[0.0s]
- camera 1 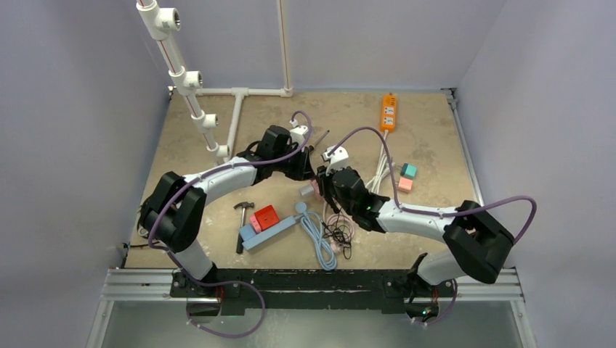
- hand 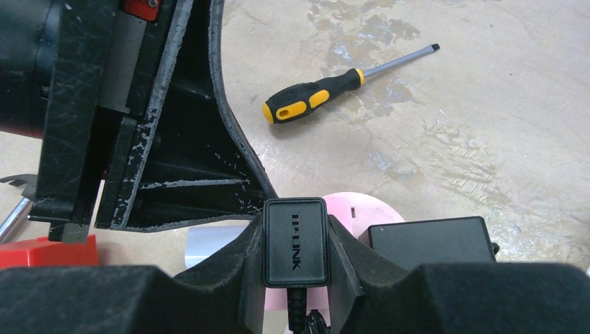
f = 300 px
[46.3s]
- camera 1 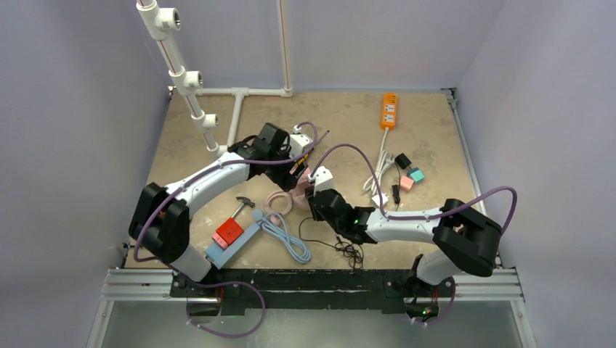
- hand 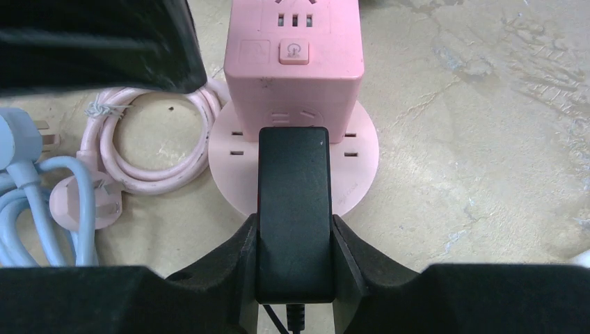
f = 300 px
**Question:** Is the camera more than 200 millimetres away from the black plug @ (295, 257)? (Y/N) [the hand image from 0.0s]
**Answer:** N.

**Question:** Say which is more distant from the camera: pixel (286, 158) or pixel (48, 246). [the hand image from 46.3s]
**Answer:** Pixel (48, 246).

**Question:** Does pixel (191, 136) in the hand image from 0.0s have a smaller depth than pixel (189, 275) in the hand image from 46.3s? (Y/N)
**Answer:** N.

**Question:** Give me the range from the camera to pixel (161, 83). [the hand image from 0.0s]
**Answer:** 89 millimetres.

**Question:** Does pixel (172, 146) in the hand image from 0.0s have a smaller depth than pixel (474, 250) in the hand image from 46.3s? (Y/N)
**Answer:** Y.

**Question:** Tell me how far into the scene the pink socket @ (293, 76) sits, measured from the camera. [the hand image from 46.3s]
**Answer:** 125 millimetres.

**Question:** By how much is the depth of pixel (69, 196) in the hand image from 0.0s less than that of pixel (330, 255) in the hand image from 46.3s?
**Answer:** 22 millimetres.

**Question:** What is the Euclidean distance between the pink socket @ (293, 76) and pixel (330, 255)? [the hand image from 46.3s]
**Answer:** 73 millimetres.

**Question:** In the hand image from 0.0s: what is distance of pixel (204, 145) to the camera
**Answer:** 124 millimetres.

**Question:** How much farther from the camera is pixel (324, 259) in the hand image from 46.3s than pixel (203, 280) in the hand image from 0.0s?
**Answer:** 43 millimetres.

